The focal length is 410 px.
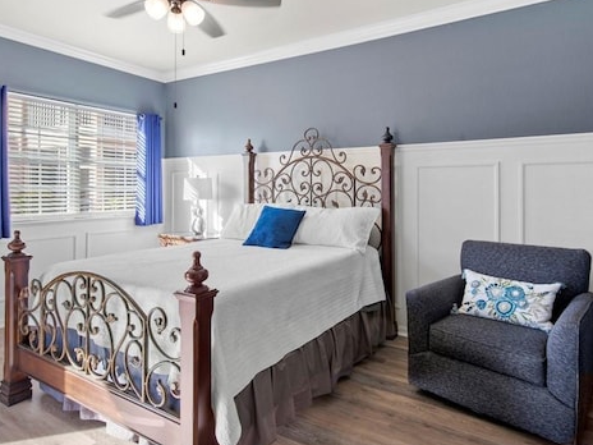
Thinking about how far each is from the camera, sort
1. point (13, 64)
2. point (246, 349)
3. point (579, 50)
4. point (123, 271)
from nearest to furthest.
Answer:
point (246, 349) → point (123, 271) → point (579, 50) → point (13, 64)

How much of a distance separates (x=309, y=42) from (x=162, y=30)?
1.37 metres

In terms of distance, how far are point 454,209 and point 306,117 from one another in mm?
1691

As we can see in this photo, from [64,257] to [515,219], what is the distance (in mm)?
4211

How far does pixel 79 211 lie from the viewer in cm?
444

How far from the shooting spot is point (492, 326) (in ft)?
7.68

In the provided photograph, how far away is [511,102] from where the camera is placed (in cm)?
306

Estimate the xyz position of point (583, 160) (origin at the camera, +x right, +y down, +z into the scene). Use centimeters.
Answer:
(196, -42, 280)

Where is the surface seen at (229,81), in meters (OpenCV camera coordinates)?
(-0.76, -1.60, 4.62)

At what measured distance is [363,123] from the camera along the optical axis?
374 cm

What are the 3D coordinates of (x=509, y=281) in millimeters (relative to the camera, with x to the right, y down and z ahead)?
(1287, 357, 2517)

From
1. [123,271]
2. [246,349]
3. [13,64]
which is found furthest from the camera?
[13,64]

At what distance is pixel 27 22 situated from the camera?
139 inches

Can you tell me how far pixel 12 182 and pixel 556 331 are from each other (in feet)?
14.5

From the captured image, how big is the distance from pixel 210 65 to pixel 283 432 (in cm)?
395

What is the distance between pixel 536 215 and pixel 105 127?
14.2ft

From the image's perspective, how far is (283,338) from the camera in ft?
7.16

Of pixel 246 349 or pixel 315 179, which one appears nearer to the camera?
pixel 246 349

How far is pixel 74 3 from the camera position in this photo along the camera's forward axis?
10.4ft

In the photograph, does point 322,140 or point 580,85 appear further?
point 322,140

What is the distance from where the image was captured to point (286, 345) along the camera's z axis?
2205mm

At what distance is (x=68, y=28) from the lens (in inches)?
144

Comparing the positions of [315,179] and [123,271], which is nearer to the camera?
[123,271]
